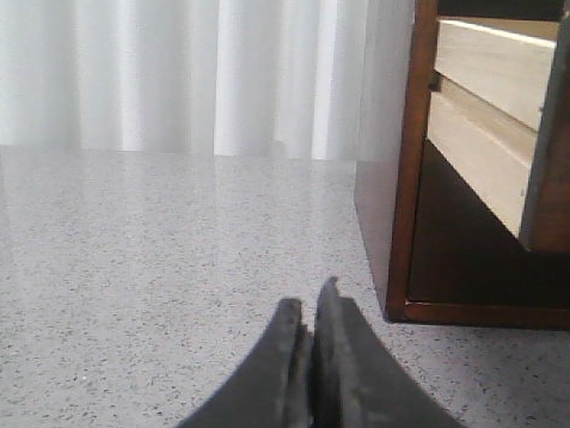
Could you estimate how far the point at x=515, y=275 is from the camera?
Roughly 34.1 centimeters
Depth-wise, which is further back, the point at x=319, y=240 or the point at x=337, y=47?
The point at x=337, y=47
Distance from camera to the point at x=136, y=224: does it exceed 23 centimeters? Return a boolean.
True
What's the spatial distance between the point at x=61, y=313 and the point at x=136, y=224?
Roughly 16.5 centimeters
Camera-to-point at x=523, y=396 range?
Roughly 28.7 centimeters
